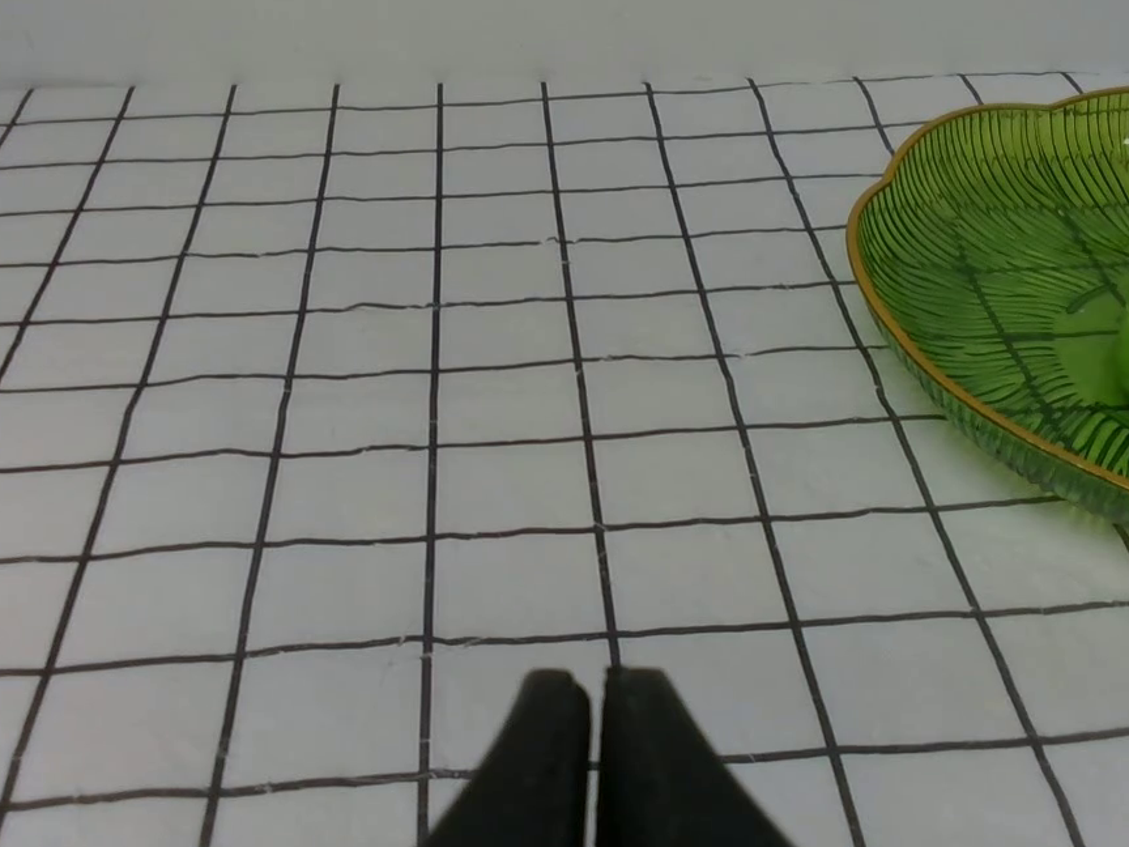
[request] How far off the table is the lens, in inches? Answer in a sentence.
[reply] The lens's height over the table is 9.2 inches.
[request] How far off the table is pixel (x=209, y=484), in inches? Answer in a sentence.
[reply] Relative to the table, the height of pixel (x=209, y=484) is 0.0 inches.
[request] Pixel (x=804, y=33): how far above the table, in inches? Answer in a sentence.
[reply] Pixel (x=804, y=33) is 0.7 inches above the table.
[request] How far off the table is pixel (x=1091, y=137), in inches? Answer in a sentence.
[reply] Relative to the table, the height of pixel (x=1091, y=137) is 1.0 inches.
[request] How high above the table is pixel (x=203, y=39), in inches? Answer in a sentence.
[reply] Relative to the table, the height of pixel (x=203, y=39) is 0.8 inches.
